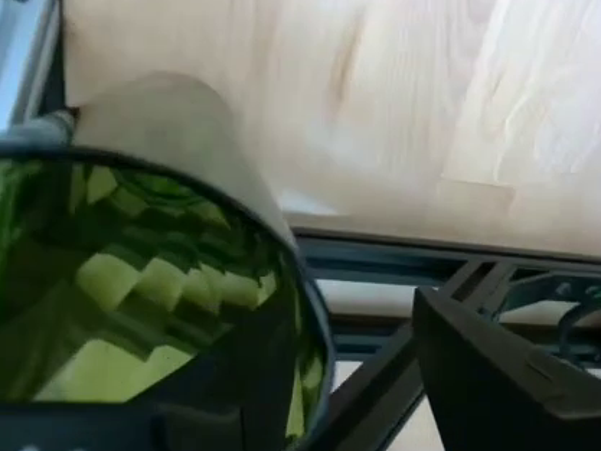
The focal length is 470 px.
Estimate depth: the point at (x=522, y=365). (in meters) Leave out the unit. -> 0.067
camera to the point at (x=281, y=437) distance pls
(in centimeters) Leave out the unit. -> 8.4
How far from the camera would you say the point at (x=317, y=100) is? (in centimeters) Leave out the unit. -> 21.9
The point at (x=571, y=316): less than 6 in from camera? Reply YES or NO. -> NO
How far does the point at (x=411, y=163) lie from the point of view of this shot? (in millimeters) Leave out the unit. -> 240
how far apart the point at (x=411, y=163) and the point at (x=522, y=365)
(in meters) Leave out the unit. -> 0.182
